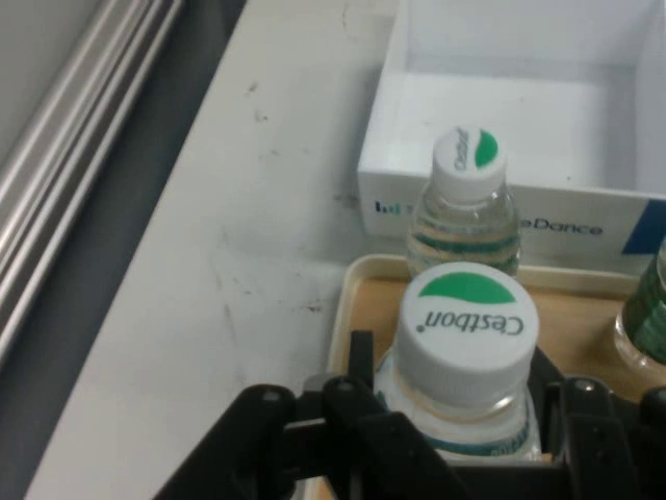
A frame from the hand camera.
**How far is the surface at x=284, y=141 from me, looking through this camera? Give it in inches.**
Seen from the camera, the surface at x=284, y=141 lies at a depth of 21.0 inches.

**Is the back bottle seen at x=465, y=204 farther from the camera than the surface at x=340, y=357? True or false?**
False.

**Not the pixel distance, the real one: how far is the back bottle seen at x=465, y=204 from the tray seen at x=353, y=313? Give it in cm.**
The straight-line distance between the back bottle seen at x=465, y=204 and the tray seen at x=353, y=313 is 17.0 centimeters.

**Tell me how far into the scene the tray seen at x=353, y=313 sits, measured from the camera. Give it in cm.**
From where the picture was taken, the tray seen at x=353, y=313 is about 43.3 centimeters away.

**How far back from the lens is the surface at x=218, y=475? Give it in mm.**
The surface at x=218, y=475 lies at roughly 105 millimeters from the camera.

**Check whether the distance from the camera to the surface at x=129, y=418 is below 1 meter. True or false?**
True.

